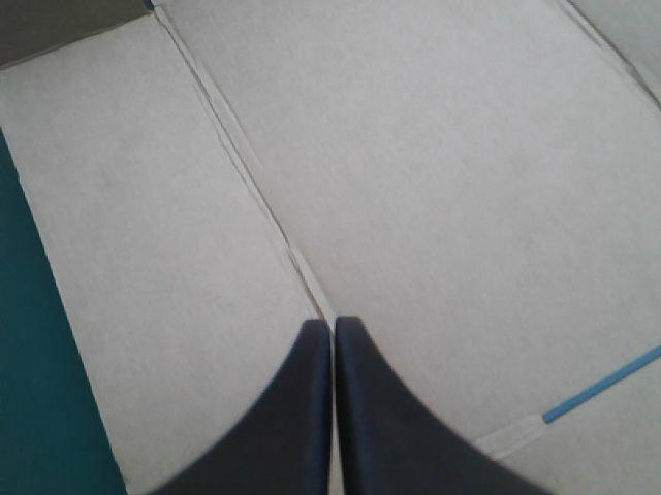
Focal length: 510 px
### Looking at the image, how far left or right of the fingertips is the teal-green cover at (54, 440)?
Roughly 12.2 cm left.

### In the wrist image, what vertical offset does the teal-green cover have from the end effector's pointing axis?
That's 10.1 cm down, gripper frame.

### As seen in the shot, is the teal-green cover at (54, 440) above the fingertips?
No.

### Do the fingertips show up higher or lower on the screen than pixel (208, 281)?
In the frame, the fingertips appear lower than pixel (208, 281).

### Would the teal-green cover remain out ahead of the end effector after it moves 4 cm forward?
yes

